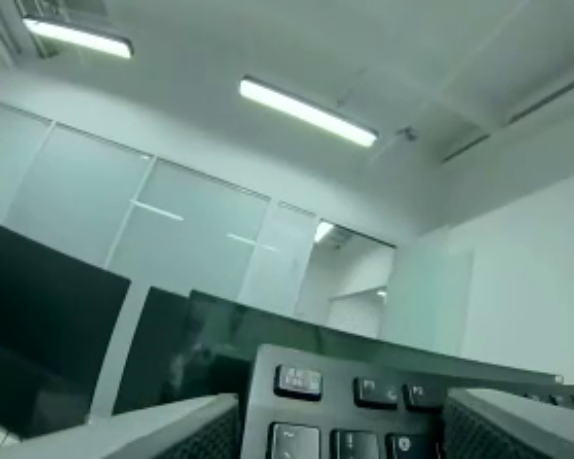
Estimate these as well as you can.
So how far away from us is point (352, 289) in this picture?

About 3.24 m

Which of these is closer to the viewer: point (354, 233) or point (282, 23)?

Point (282, 23)

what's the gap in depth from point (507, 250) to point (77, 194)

About 0.71 m

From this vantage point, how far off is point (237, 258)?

About 2.73 m

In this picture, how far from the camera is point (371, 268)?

About 3.28 m

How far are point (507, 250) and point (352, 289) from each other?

About 1.69 m

